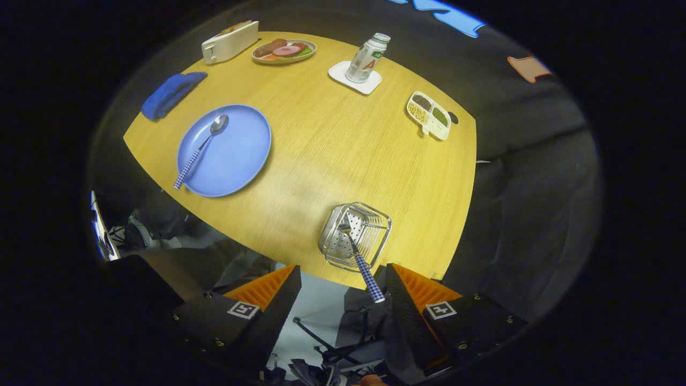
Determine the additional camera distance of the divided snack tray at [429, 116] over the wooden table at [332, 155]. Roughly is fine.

Estimated 6 centimetres.

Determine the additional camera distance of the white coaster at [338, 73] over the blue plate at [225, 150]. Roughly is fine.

Estimated 8 centimetres.

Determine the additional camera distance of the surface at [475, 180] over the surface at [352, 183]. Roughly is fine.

Estimated 26 centimetres.

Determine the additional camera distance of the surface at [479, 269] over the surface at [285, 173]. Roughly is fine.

Estimated 16 centimetres.

